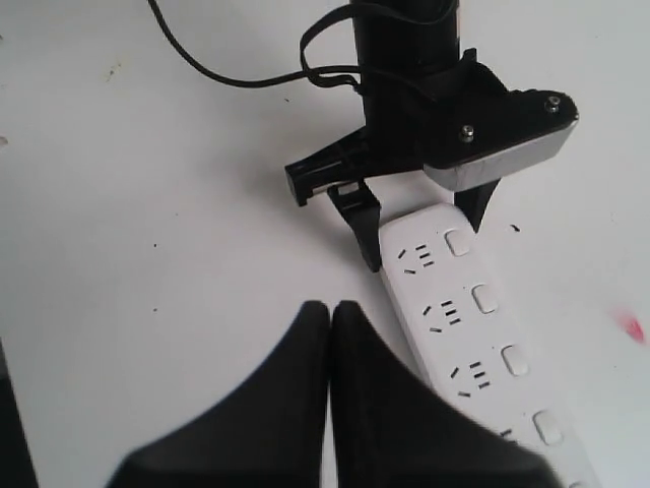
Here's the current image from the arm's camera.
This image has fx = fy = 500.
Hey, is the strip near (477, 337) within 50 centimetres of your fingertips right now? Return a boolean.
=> True
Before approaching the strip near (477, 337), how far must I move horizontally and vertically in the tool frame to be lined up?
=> Right 9.9 centimetres, down 10.9 centimetres
